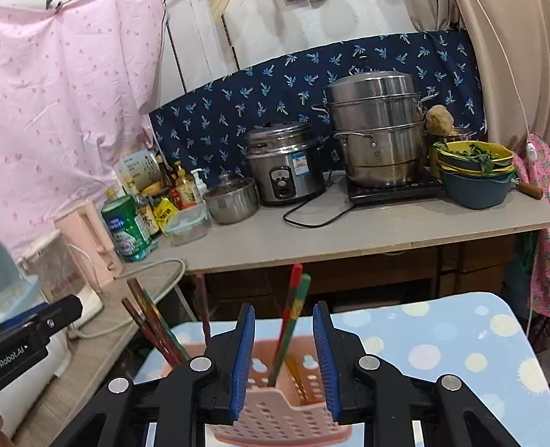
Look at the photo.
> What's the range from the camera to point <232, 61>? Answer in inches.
42.7 in
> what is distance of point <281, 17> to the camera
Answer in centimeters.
95.8 cm
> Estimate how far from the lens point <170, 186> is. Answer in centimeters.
108.3 cm
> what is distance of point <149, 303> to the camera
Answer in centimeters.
27.9 cm
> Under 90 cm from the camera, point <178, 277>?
yes
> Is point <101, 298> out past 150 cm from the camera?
no
